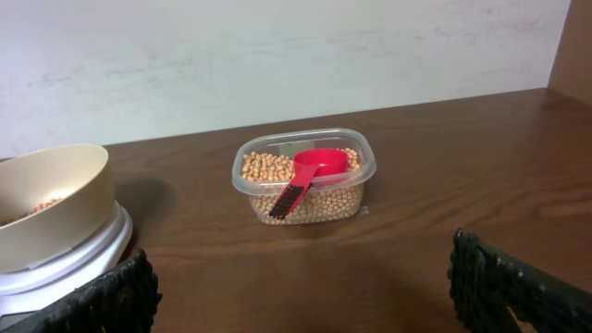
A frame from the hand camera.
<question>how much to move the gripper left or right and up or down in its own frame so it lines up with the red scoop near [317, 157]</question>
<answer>right by 1.1 inches and down by 3.0 inches</answer>
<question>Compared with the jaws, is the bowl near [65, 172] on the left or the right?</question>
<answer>left</answer>
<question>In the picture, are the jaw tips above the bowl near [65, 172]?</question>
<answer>no</answer>
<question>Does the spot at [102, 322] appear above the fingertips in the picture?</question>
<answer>no</answer>
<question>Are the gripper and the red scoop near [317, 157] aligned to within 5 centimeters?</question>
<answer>no</answer>
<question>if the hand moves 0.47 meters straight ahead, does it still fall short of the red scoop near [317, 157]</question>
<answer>no</answer>
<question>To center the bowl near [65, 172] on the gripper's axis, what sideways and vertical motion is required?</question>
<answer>left by 11.4 inches and down by 3.7 inches</answer>
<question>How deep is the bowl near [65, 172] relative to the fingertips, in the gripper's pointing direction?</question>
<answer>10.4 inches</answer>
